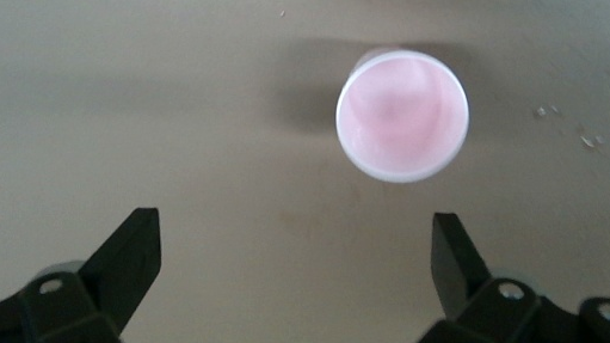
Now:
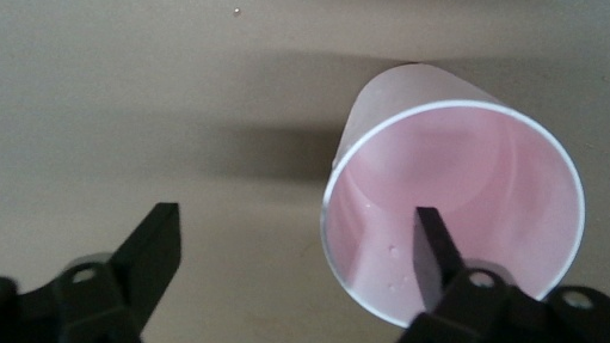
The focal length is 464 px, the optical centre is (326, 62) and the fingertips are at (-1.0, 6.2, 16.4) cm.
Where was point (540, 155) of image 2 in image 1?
[455, 99]
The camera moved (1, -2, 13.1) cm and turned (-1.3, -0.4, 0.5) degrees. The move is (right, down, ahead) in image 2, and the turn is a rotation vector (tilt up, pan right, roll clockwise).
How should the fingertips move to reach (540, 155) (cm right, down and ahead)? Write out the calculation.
Same point in image 1: (455, 99)
Lens distortion: small
With the camera's turn undone = (455, 99) rotated by (1.3, 0.4, -0.5) degrees = (459, 87)
Parallax in x = 459 − 540 = -81 px
Pixels from centre = 459 − 326 = 133 px
Depth = (focal length × move right − pixels from centre × move ahead) ÷ parallax = (464 × 1 − 133 × 13.1) ÷ (-81) = (464 − 1742.3) ÷ (-81) = -1278.3 ÷ (-81) = 15.8 cm
Right of the camera = (x − centre x) × depth ÷ focal length = (540 − 326) × 15.8 ÷ 464 = 7.3 cm
Down from the camera = (y − centre y) × depth ÷ focal length = (155 − 62) × 15.8 ÷ 464 = 3.2 cm
Offset = (right, down, depth) − fingertips = (7.3, 3.2, 15.8) − (-1.0, 6.2, 16.4) = (8.3, -3.0, -0.6) cm
Would the fingertips close on that exact spot? no
